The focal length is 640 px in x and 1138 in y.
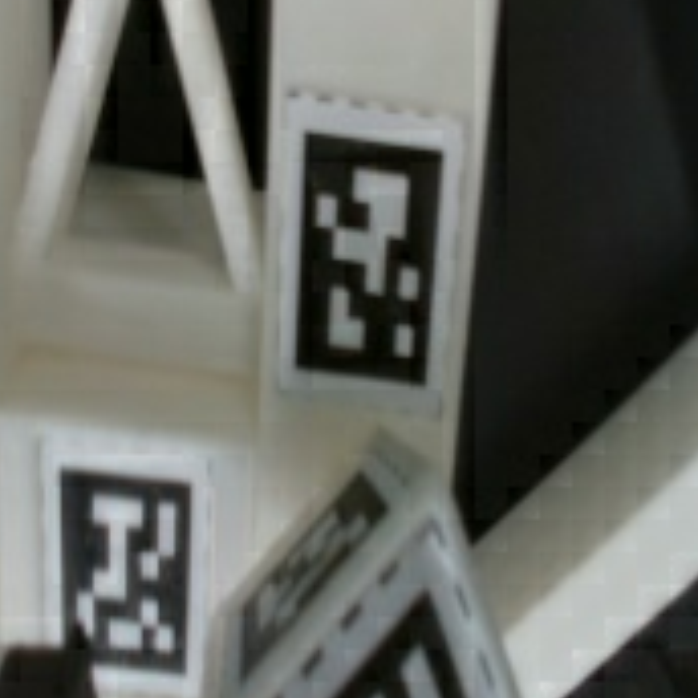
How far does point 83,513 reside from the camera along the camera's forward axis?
0.091m

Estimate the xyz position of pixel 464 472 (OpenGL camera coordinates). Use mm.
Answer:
(37, -23, -209)

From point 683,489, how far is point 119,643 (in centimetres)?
15.5

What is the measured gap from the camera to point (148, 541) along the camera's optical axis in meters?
0.093

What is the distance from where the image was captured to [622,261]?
0.199 meters

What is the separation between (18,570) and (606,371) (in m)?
0.173

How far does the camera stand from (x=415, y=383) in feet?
0.305

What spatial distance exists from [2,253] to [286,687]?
0.190 ft

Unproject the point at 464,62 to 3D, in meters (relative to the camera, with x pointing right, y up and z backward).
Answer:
(0.015, 0.021, -0.085)

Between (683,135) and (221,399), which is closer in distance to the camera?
(221,399)

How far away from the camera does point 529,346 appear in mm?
203

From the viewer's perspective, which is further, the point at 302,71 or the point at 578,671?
the point at 578,671

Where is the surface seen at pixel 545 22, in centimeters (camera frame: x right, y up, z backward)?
(5.5, 5.2, -18.4)

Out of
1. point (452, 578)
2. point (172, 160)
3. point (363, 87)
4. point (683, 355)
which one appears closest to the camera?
point (452, 578)

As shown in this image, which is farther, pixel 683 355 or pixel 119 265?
pixel 683 355

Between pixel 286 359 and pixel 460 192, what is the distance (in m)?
0.027

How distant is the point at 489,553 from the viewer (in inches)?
8.24

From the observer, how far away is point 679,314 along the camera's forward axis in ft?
0.670

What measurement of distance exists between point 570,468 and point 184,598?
148 mm

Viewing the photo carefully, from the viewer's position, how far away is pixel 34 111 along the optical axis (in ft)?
0.326

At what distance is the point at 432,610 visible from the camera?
0.209 ft

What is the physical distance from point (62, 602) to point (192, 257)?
3.5cm

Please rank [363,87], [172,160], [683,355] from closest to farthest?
[363,87] < [172,160] < [683,355]
